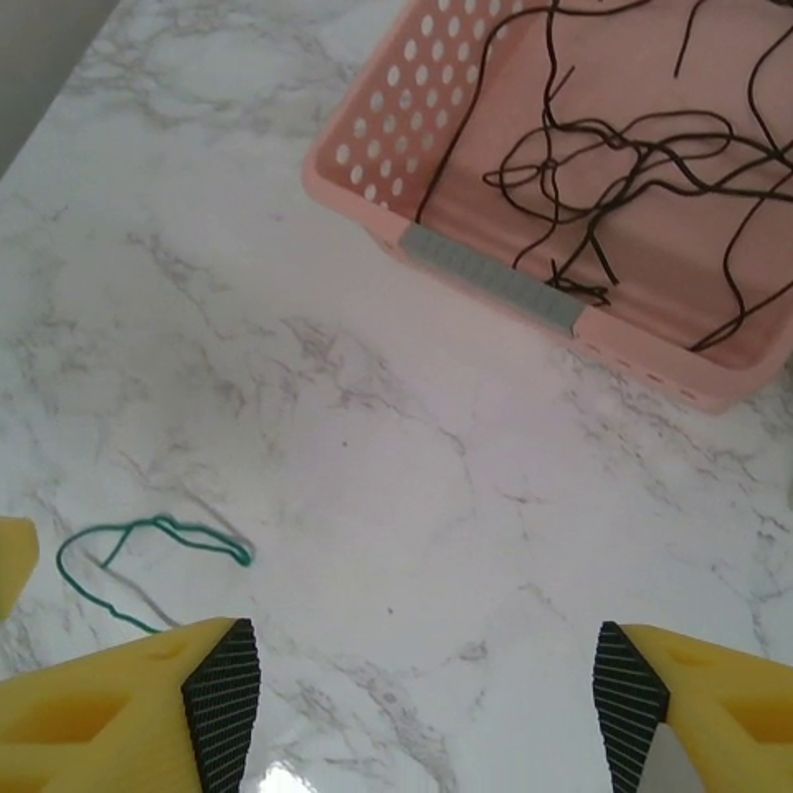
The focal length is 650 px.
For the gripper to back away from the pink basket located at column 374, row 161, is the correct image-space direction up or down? down
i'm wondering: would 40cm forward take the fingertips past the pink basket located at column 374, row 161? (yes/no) yes
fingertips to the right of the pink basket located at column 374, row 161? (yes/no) yes
